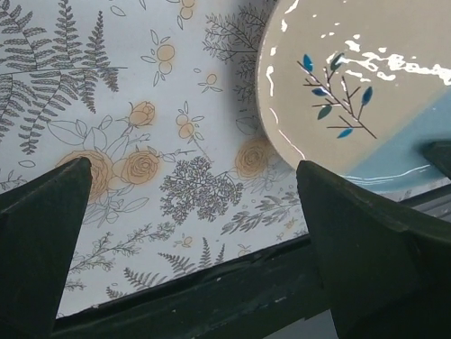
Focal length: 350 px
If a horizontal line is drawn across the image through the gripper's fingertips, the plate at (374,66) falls above it.
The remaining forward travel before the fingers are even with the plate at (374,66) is 10.5 centimeters.
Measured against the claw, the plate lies right.
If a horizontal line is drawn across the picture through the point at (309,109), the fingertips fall below it.
